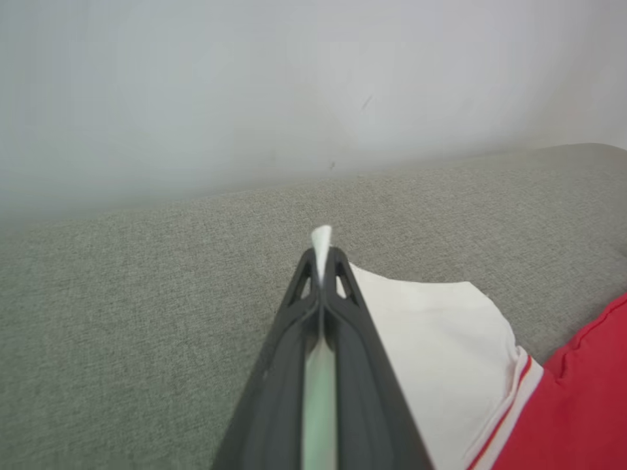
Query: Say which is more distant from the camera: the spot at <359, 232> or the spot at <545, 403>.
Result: The spot at <359, 232>.
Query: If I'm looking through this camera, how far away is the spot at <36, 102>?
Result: 25.3 centimetres.
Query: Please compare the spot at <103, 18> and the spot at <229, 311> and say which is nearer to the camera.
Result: The spot at <229, 311>.
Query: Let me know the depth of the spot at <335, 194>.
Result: 26.6 centimetres.
